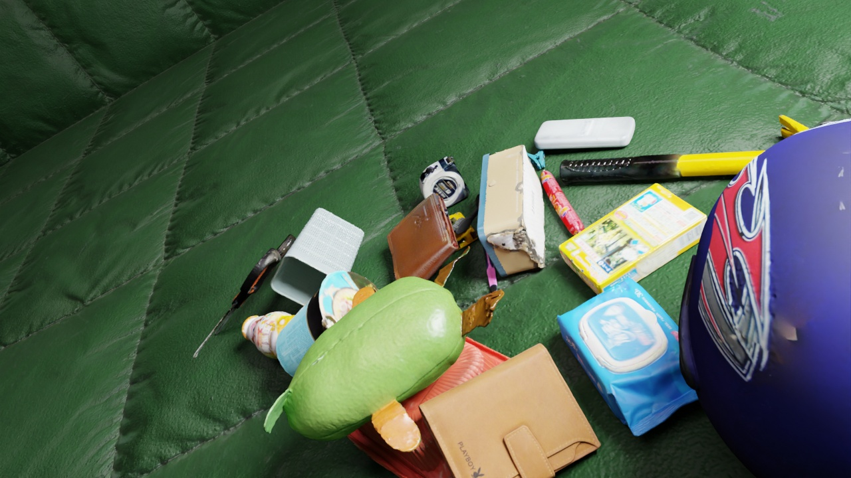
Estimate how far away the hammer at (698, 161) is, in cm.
73.2
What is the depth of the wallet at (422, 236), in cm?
81.6
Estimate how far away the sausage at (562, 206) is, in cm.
79.3
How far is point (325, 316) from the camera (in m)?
0.675
